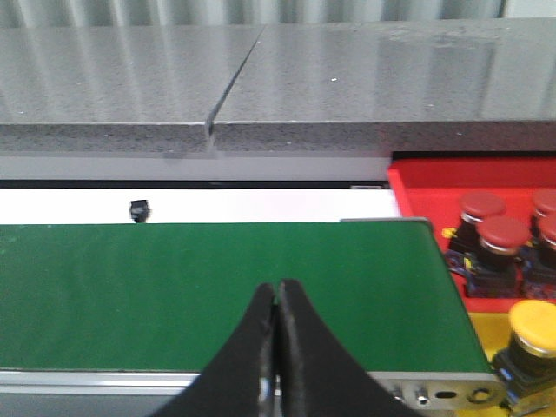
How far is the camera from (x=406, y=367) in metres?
0.24

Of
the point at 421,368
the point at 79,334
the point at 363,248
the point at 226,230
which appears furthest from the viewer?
the point at 226,230

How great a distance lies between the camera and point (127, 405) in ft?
0.86

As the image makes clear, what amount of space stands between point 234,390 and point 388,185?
0.51 m

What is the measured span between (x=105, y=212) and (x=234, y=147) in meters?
0.17

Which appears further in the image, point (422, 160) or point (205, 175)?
point (205, 175)

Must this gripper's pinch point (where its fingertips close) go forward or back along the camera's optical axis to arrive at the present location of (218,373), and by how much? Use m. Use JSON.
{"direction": "back", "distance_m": 0.045}

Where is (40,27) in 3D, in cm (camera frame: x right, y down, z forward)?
(-57.9, -41.4, 103.3)

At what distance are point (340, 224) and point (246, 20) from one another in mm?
790

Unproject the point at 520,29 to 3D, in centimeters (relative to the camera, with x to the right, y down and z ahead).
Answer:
(48.2, -34.1, 86.2)

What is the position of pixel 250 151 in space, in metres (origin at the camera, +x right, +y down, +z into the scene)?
(-0.038, -0.059, 0.525)

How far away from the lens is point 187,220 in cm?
50.0

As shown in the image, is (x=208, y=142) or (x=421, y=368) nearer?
(x=421, y=368)

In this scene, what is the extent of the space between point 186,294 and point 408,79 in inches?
18.23

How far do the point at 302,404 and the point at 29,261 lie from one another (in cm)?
33.8

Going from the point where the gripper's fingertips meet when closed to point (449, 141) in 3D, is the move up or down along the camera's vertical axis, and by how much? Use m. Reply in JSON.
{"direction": "up", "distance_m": 0.099}

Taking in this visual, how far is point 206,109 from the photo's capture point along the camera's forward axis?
53.7 cm

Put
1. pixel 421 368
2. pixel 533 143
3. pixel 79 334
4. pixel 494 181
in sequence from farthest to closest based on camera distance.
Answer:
pixel 494 181, pixel 533 143, pixel 79 334, pixel 421 368

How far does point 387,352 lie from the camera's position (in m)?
0.25

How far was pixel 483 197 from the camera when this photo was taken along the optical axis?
372mm

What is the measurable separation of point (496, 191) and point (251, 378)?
1.716 ft

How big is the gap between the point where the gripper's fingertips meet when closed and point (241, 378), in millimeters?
47

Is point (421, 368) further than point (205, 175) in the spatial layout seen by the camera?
No

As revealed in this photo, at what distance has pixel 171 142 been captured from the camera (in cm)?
51.7

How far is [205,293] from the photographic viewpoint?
300 mm

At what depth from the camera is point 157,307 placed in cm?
29.0

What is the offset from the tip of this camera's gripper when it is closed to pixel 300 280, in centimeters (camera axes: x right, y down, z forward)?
(1.3, 2.7, 19.0)
